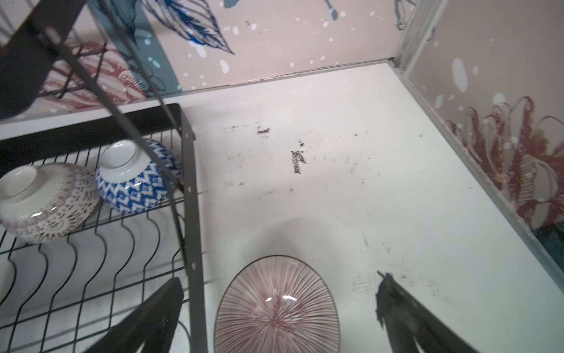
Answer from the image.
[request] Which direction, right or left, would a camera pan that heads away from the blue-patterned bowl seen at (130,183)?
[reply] right
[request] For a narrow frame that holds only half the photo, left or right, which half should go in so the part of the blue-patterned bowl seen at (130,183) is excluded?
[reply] right
